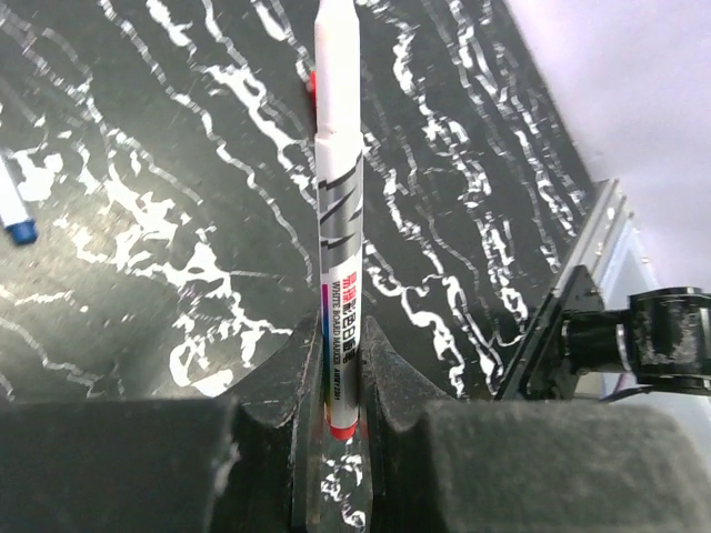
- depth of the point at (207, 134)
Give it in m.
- 0.250 m
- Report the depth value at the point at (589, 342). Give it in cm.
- 42.0 cm
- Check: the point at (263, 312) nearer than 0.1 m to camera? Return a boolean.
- false
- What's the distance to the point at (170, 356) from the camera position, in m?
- 0.219 m
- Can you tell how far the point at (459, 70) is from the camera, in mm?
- 421 mm
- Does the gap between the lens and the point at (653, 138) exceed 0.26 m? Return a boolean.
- true
